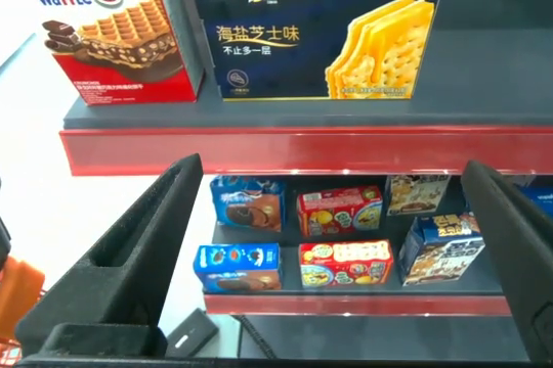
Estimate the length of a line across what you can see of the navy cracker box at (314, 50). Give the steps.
Real size: about 15.4 cm
Edge pixels: (209, 50), (423, 50)
Apparent size = 423 - 209 = 214 px
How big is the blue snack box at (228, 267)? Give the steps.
Real size: about 13.3 cm
Edge pixels: (194, 268), (279, 266)
Apparent size = sqrt((279 - 194)^2 + (268 - 266)^2) = 85 px
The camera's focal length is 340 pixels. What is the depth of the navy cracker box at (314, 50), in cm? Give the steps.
Distance from the camera = focal length * real size / apparent size = 340 * 15.4 / 214 = 24.5 cm
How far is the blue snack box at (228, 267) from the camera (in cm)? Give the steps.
Distance from the camera = focal length * real size / apparent size = 340 * 13.3 / 85 = 53.2 cm
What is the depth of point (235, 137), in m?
0.261
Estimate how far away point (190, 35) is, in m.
0.266
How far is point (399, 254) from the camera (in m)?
0.576
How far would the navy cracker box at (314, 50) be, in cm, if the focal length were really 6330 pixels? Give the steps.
Distance from the camera = focal length * real size / apparent size = 6330 * 15.4 / 214 = 455.5 cm
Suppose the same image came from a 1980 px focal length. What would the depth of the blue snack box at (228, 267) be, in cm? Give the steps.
Distance from the camera = focal length * real size / apparent size = 1980 * 13.3 / 85 = 309.8 cm
